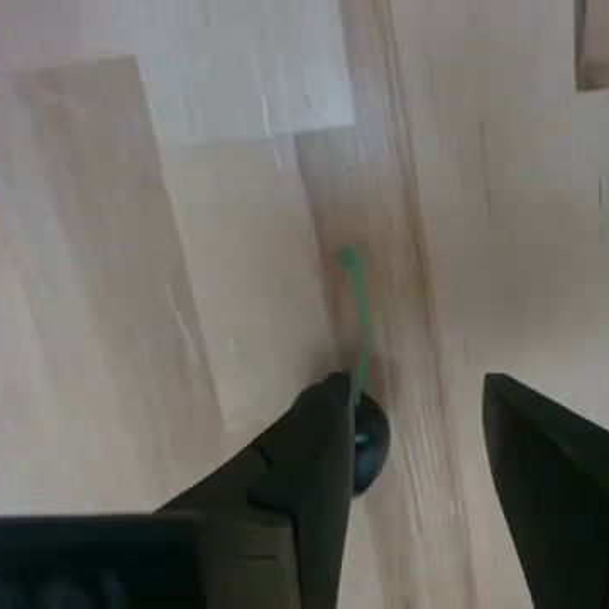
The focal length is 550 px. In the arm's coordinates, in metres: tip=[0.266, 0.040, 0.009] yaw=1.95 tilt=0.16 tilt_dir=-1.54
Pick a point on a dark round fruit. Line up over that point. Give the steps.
Dark round fruit: pixel (369, 444)
Where the gripper would land: (439, 356)
Offset right in the image ≈ -0.015 m
Offset up in the image ≈ -0.018 m
Image right, in the arm's axes = (cos(yaw), sin(yaw)) = (cos(1.95), sin(1.95)) = (-0.370, 0.929)
Image up, in the arm's axes = (-sin(yaw), cos(yaw)) = (-0.929, -0.370)
Move = offset right × image right + offset up × image up = -0.015 × (-0.370, 0.929) + (-0.018) × (-0.929, -0.370) = (0.022, -0.007) m
Target = tip + move = (0.266, 0.040) + (0.022, -0.007) = (0.288, 0.033) m
Distance to move = √(0.022² + (-0.007)²) = 0.023 m
Lined up before the move (within 0.02 m)? 0.023 ≥ 0.02, so no
